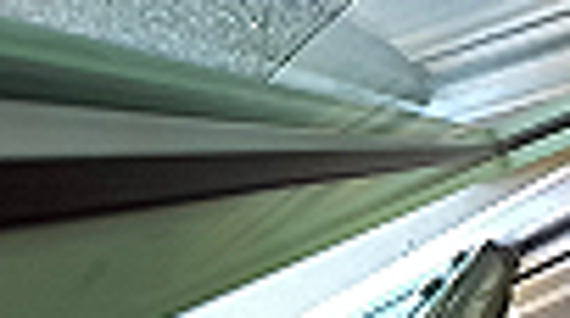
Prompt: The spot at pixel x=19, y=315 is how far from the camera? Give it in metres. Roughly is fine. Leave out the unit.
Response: 0.12

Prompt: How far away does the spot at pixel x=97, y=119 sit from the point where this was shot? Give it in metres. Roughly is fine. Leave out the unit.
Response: 0.15

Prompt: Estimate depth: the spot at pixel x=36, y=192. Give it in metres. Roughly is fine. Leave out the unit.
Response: 0.12

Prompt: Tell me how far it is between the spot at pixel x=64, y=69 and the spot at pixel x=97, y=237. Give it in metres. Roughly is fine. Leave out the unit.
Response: 0.05

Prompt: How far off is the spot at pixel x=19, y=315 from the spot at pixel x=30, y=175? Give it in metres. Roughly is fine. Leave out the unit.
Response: 0.03

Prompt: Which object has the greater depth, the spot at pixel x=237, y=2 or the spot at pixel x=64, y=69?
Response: spot at pixel x=237, y=2

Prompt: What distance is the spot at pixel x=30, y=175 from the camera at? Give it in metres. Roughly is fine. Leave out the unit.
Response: 0.12

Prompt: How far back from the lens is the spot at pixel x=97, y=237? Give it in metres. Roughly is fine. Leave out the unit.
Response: 0.14

